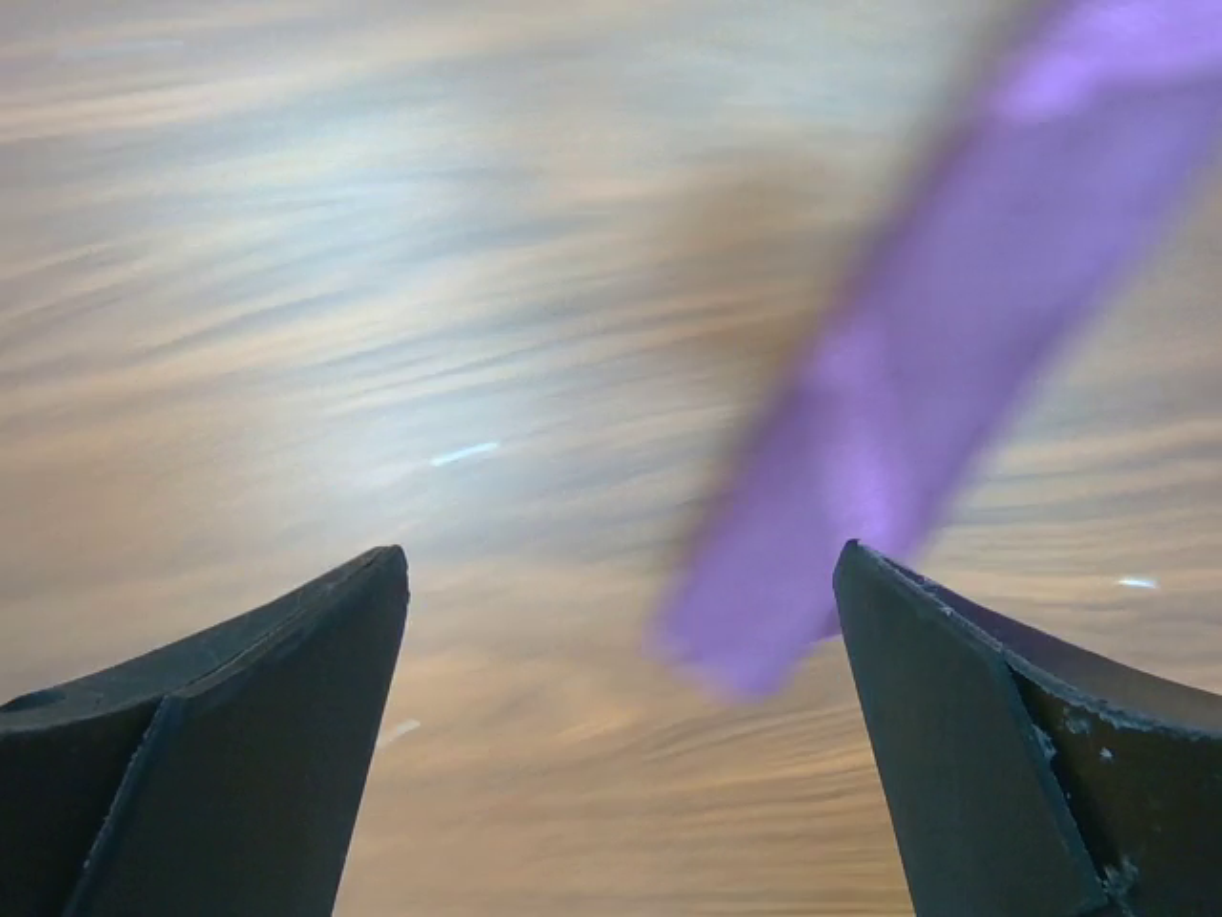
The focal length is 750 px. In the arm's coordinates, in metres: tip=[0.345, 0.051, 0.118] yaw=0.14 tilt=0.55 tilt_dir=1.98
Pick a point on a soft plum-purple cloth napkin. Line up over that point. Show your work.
Soft plum-purple cloth napkin: pixel (1062, 176)
Spot straight below the gripper: (675, 416)
Offset right in the image ≈ 0.106 m
Offset up in the image ≈ 0.075 m
Image right, in the arm's axes = (cos(yaw), sin(yaw)) = (cos(0.14), sin(0.14)) = (0.990, 0.140)
Image up, in the arm's axes = (-sin(yaw), cos(yaw)) = (-0.140, 0.990)
Move = offset right · image right + offset up · image up = 0.106 · (0.990, 0.140) + 0.075 · (-0.140, 0.990) = (0.094, 0.089) m
New position = tip + move = (0.345, 0.051) + (0.094, 0.089) = (0.439, 0.140) m
Length of the move = √(0.094² + 0.089²) = 0.129 m
Lined up before the move (within 0.02 m)? 0.129 ≥ 0.02, so no
